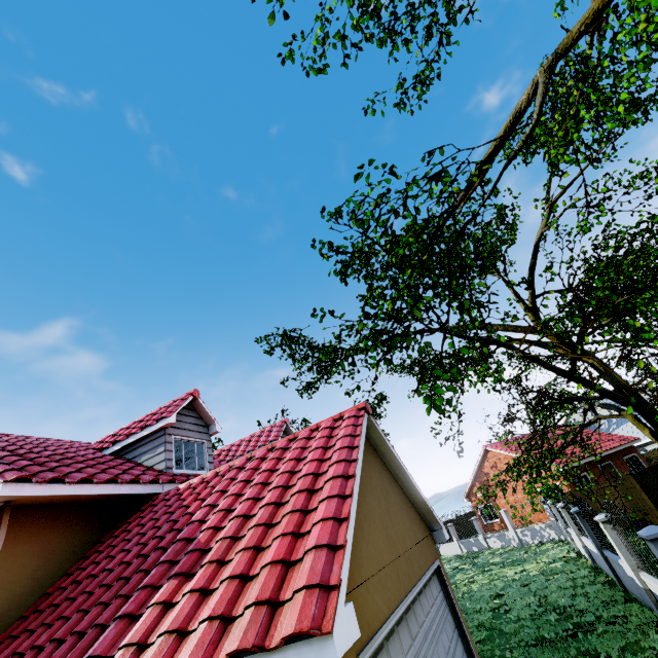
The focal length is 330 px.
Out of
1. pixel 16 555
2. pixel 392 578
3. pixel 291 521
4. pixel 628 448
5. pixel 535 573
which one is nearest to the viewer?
pixel 291 521

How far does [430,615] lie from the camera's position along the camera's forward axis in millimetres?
5723

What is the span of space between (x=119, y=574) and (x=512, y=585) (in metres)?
16.9

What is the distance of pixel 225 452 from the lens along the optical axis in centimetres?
1631

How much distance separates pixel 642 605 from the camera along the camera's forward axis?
10078 mm

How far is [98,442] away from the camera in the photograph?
38.6 feet

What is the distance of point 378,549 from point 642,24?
8.15 meters

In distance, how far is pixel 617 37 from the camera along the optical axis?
4.91 meters

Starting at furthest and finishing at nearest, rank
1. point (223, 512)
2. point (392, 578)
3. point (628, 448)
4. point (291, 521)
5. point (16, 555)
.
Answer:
point (628, 448), point (16, 555), point (223, 512), point (392, 578), point (291, 521)

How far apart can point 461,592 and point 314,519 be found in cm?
1811

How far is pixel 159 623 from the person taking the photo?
11.8 feet

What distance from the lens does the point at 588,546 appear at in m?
13.9

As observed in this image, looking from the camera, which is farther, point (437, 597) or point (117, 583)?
point (437, 597)

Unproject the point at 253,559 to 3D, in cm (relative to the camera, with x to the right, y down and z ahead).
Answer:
(-87, 266, 379)

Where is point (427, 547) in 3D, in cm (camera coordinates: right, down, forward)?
(213, 473, 712)

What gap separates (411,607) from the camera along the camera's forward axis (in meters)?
5.18

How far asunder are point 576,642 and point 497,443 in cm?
2127

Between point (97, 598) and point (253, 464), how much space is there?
2864 mm

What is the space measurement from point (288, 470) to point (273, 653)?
9.24 feet

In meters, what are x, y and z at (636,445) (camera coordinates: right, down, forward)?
(32.11, 12.17, 34.31)

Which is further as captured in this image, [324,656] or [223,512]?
[223,512]

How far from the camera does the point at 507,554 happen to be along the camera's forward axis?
21453 mm

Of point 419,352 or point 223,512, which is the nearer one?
point 419,352
